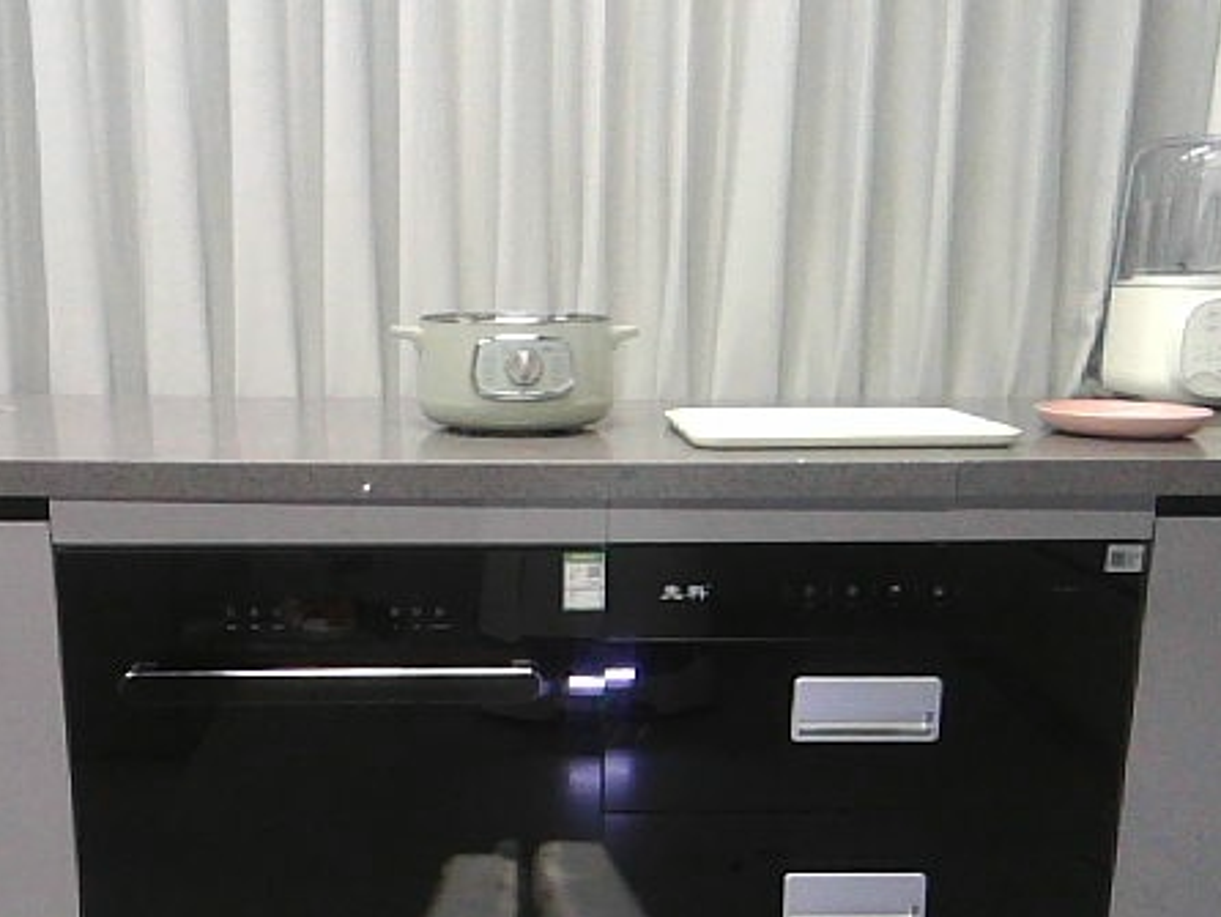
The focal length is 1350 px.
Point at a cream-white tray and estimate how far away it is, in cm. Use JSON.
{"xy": [841, 425], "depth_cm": 163.4}
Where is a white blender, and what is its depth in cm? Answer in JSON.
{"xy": [1200, 269], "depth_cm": 186.8}
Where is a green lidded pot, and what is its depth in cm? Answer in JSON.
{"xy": [513, 368], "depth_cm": 153.6}
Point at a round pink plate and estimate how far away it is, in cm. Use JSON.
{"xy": [1126, 420], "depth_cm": 154.0}
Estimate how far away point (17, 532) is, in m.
1.410
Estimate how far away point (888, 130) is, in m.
1.934
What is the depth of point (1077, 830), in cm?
153.6
